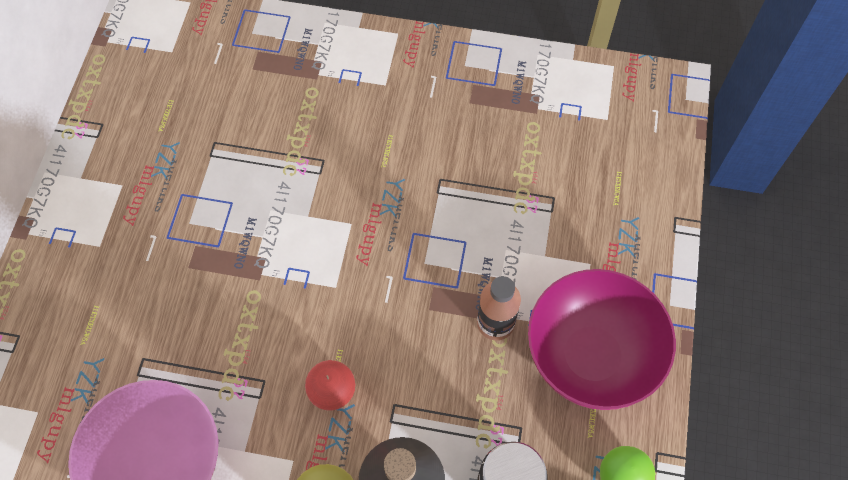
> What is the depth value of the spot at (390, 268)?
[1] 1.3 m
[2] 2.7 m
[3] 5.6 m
1
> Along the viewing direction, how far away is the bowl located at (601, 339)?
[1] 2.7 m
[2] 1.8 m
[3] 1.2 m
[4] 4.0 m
3
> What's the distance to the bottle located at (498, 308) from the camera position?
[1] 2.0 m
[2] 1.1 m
2
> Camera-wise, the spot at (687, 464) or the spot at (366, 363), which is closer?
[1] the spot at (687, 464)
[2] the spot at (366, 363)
2
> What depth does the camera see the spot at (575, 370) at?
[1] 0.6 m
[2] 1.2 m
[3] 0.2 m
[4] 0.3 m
2
